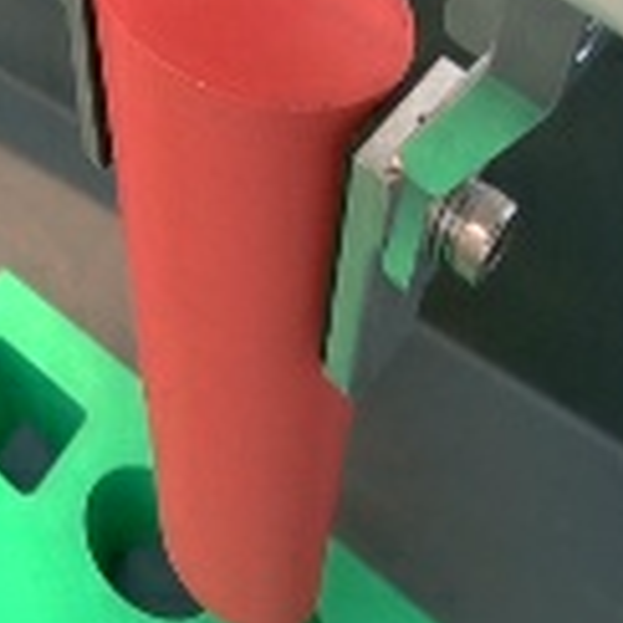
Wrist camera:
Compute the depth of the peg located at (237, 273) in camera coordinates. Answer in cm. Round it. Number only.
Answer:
13
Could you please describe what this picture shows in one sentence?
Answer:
A red cylinder is held upright beside metal gripper parts, above a bright green piece with a round hole and an angular hole in it.
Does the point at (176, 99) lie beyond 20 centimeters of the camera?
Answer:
No
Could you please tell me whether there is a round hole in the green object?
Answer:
Yes, there is.
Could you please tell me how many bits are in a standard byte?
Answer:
Eight bits
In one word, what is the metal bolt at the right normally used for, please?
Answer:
Fastening
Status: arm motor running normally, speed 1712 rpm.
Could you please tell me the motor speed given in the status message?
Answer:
1712 rpm
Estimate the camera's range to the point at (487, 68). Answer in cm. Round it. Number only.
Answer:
11
